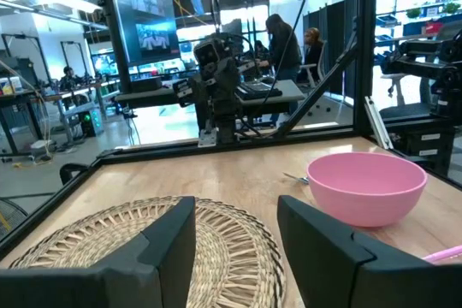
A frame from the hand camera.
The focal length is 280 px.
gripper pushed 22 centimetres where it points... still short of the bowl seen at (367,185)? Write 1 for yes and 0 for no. 1
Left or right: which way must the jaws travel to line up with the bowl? Right.
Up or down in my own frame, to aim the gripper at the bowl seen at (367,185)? Down.
